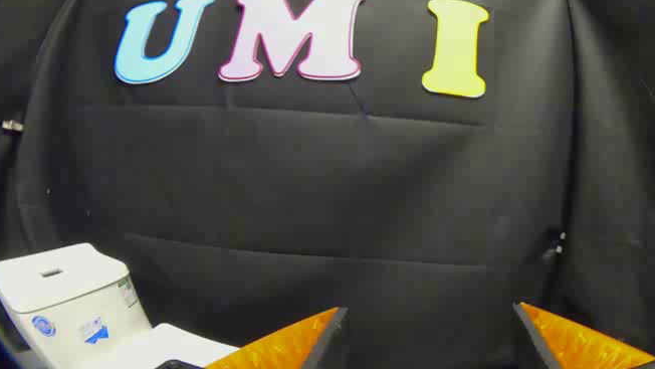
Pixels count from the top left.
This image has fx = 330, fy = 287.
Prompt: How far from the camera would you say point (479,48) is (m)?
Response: 0.753

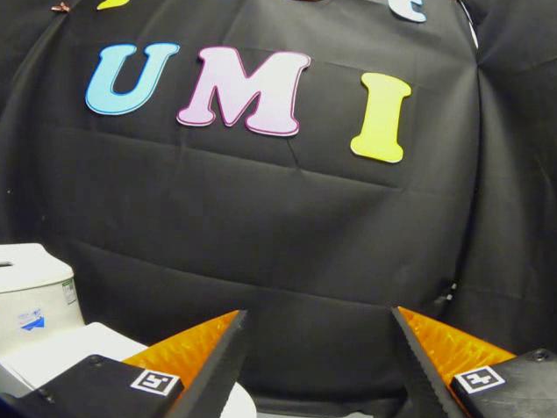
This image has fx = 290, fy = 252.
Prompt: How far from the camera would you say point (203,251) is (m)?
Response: 0.790

